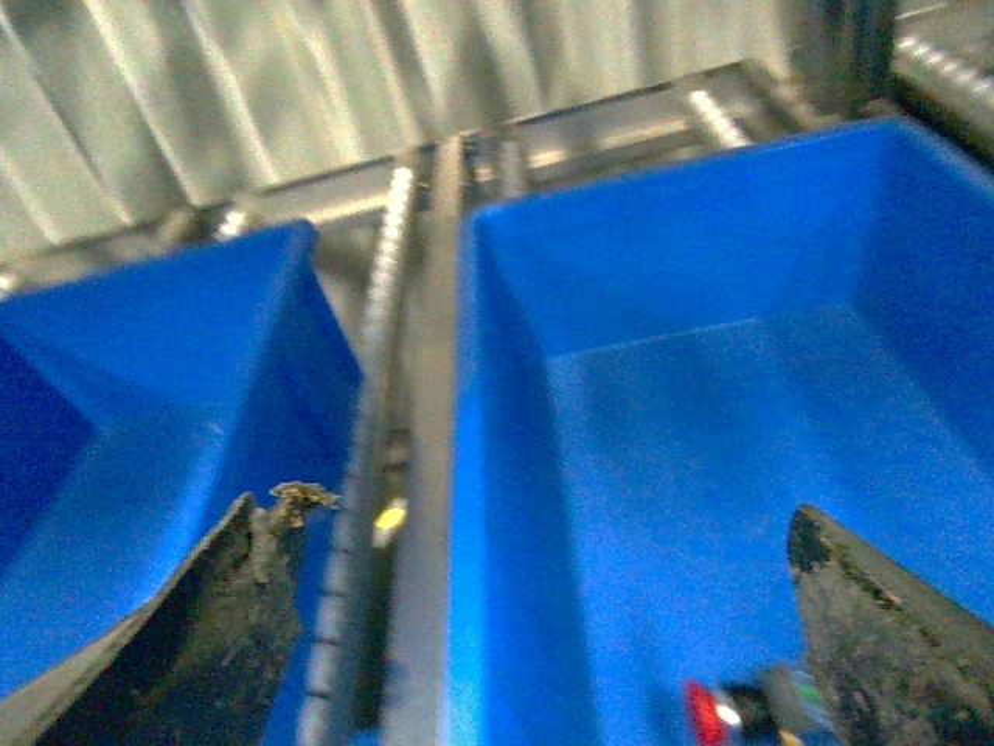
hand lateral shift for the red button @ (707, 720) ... right 0.10 m
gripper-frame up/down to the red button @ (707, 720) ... down 0.23 m
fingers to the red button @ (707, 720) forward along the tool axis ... 0.11 m
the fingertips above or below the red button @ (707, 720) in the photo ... above
